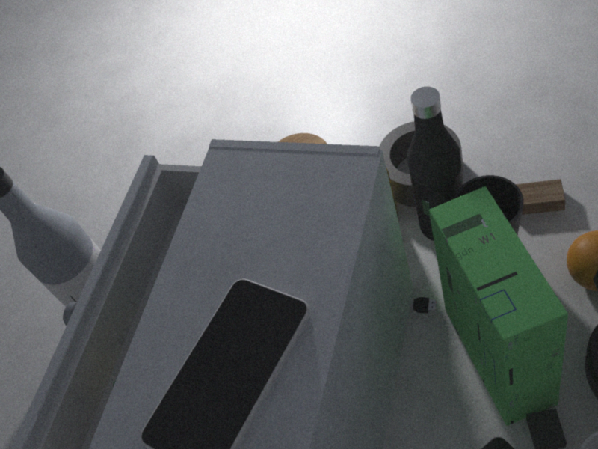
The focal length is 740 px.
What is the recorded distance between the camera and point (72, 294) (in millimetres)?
872

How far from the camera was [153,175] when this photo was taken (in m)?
0.788

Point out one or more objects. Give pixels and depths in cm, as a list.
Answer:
- box (499, 304): 64.5 cm
- block (546, 429): 76.3 cm
- phone (228, 370): 59.8 cm

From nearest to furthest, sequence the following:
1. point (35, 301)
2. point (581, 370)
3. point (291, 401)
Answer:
point (291, 401)
point (581, 370)
point (35, 301)

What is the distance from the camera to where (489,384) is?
78.4cm

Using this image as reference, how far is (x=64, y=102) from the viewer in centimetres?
127.4

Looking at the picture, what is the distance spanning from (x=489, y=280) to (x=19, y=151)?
0.867 meters

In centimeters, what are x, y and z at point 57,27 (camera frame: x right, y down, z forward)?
(-45.6, -37.2, 140.7)

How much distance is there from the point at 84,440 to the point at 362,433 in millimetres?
261

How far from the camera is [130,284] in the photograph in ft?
2.456

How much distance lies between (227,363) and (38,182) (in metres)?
0.699

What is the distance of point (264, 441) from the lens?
22.28 inches

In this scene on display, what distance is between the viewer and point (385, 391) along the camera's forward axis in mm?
797

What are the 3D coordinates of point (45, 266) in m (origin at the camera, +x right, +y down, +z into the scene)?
(-0.280, 0.046, 0.822)

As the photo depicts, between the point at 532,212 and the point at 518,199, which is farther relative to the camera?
the point at 532,212

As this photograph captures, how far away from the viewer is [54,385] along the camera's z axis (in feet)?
2.163

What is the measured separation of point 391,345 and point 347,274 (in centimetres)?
20.6

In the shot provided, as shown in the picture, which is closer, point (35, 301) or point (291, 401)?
point (291, 401)
